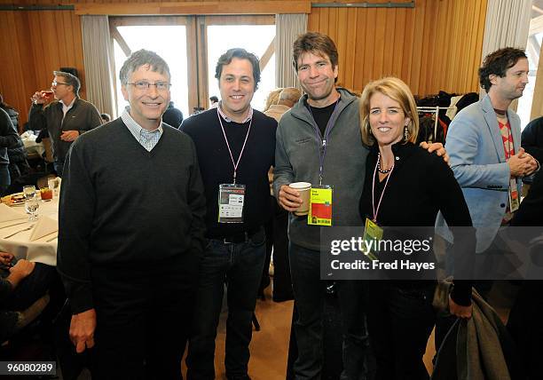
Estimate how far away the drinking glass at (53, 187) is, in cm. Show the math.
Endpoints: (54, 177), (54, 197)
Real size ≈ 17.3 cm
Size in the image = 197 - 177 = 20 px
Focal length ≈ 360 px
Distance from the camera = focal length * real size / size in the image = 360 * 17.3 / 20 = 311.4 cm
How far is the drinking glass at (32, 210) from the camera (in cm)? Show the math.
Endpoints: (32, 197), (32, 221)
Real size ≈ 15.7 cm
Size in the image = 221 - 197 = 24 px
Distance from the camera = focal length * real size / size in the image = 360 * 15.7 / 24 = 235.5 cm
